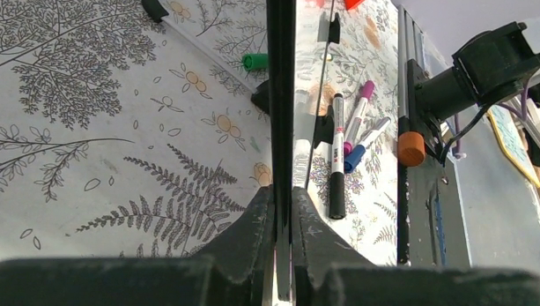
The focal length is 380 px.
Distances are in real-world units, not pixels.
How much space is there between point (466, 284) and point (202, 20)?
0.939 feet

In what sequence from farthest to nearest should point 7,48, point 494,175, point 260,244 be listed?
point 494,175, point 7,48, point 260,244

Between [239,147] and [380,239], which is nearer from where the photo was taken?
[239,147]

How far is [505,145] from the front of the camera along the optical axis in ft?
2.758

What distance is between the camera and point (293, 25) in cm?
7.9

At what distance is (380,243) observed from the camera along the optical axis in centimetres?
32.0

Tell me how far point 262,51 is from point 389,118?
0.183 meters

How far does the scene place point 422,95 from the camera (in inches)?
20.74

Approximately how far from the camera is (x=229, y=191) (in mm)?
232

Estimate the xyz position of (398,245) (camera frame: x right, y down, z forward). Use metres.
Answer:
(0.118, 0.085, 0.341)

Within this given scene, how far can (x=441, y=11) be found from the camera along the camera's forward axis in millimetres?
760

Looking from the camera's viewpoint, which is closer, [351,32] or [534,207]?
[351,32]

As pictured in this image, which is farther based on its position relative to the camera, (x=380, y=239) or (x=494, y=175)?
(x=494, y=175)

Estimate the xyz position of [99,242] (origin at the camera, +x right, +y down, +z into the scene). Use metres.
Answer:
(-0.074, 0.039, 0.168)

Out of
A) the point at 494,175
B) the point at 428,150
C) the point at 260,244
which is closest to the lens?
the point at 260,244

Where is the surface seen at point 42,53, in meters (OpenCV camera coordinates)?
(-0.112, -0.049, 0.190)

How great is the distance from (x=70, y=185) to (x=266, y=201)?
0.100 m

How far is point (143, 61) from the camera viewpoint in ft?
0.757

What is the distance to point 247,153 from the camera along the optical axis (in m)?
0.257

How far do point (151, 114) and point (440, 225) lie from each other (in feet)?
1.118

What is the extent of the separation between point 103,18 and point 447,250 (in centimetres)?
38.4

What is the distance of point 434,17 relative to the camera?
2.525 ft
